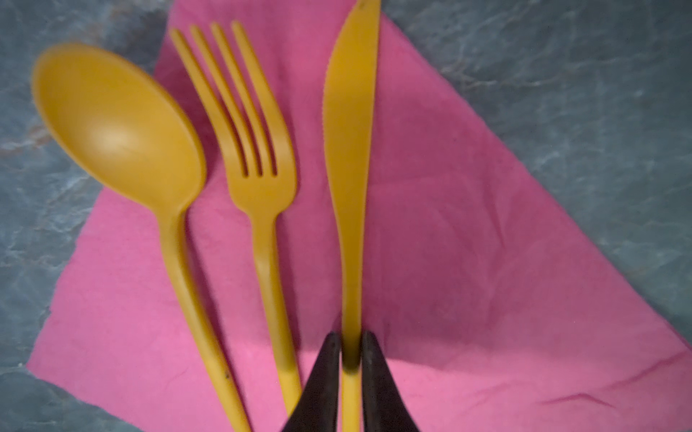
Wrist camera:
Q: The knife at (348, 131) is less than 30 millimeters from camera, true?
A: No
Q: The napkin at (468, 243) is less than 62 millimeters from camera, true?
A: No
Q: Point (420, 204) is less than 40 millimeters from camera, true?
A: No
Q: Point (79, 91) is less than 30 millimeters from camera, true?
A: No
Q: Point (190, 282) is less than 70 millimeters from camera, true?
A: No
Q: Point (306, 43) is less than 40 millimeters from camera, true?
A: No
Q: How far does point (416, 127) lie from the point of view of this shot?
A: The depth is 69 millimeters.
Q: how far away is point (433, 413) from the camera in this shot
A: Estimated at 105 millimeters.
